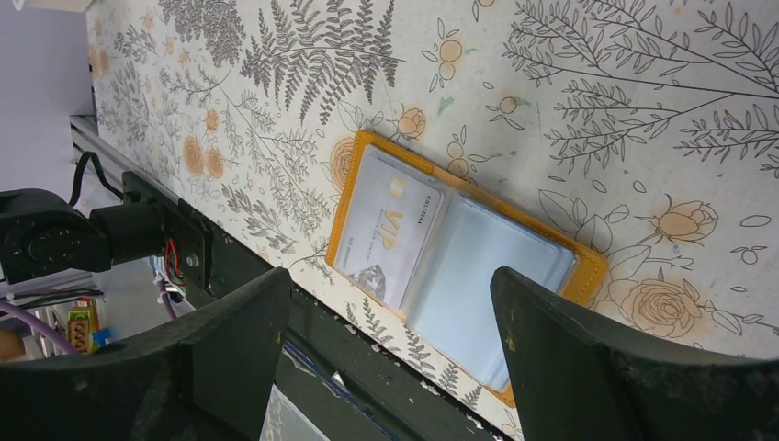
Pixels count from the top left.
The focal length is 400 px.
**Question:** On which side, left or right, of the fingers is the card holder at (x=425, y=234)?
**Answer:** Looks like right.

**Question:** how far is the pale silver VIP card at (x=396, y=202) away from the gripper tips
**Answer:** 9.0 cm.

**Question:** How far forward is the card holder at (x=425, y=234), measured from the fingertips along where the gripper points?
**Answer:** The card holder at (x=425, y=234): 5.9 cm.

